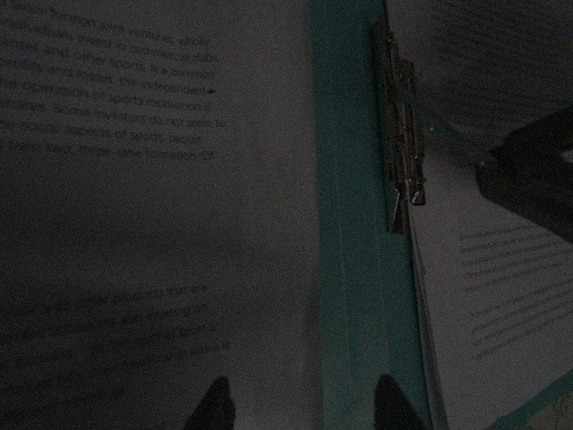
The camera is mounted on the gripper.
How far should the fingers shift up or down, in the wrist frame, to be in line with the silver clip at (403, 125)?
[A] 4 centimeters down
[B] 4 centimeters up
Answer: B
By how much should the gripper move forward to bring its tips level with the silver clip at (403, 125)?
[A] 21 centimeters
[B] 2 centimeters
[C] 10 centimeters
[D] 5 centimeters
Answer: C
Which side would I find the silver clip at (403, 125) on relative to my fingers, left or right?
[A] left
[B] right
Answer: B
